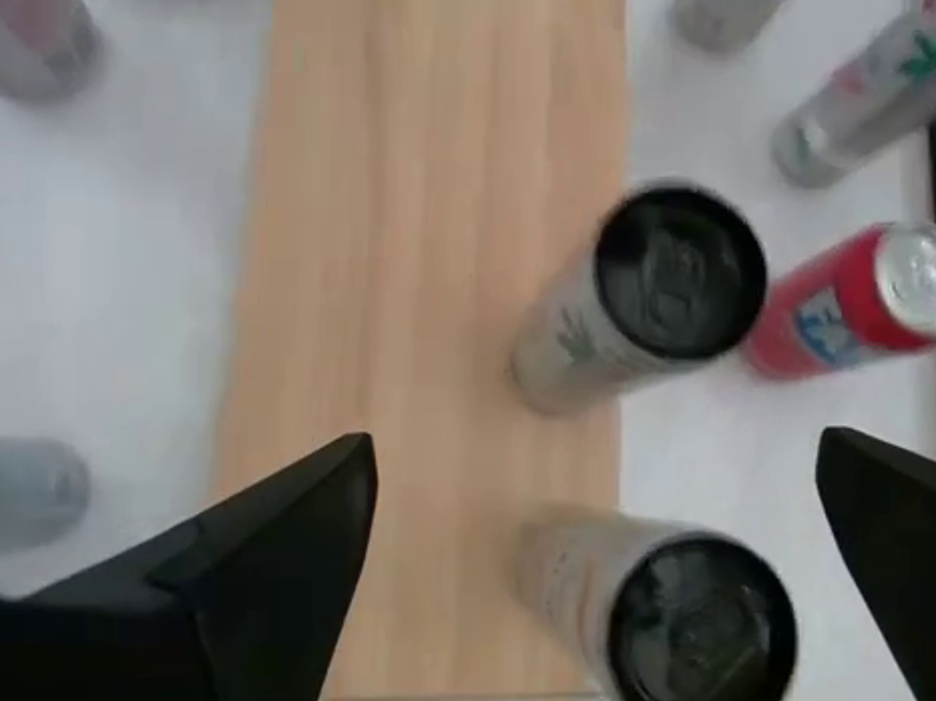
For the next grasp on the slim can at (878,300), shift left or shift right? right
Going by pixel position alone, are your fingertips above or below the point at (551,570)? The fingertips appear above the point at (551,570) in the photo.
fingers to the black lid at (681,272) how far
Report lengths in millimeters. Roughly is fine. The fingertips are 98 millimetres from the black lid at (681,272).
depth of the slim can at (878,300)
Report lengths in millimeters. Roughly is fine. Looks like 299 millimetres.
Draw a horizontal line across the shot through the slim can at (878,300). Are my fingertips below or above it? In the shot, the fingertips are below the slim can at (878,300).
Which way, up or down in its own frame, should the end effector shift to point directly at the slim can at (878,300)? To aim directly at the slim can at (878,300), the end effector must shift, in its own frame, down.
